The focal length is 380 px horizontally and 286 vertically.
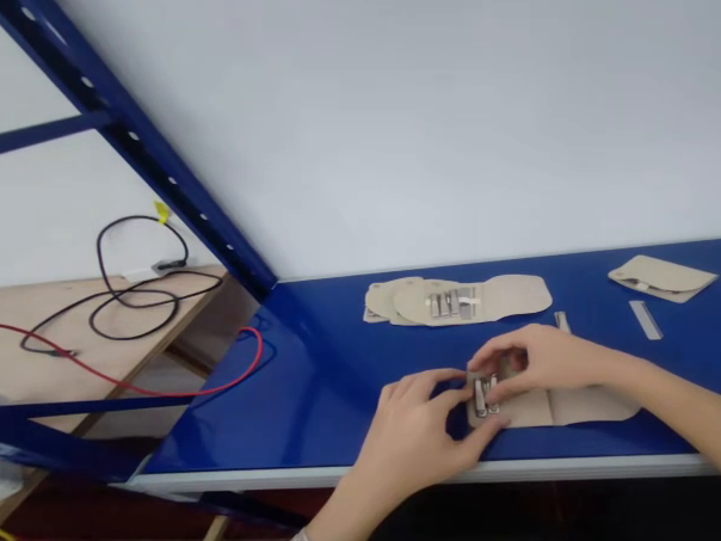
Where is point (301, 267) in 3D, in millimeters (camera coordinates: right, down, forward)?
(-89, -2, 663)

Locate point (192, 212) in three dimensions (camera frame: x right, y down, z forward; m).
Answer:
(-0.206, -0.090, 0.591)

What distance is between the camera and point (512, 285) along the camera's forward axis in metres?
0.46

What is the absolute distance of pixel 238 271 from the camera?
2.091ft

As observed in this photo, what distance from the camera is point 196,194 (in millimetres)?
582

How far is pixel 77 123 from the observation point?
0.51 meters

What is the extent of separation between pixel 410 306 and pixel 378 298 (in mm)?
53

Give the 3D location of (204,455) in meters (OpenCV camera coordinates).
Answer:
(-0.189, 0.296, 0.460)

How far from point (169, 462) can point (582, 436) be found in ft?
1.48

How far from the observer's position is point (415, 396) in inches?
11.09

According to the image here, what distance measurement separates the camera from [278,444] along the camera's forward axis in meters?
0.54

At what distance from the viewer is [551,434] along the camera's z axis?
259 mm

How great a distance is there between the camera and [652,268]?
0.41 m

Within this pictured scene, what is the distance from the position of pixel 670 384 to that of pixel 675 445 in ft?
0.26

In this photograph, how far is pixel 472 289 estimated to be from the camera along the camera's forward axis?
0.48m
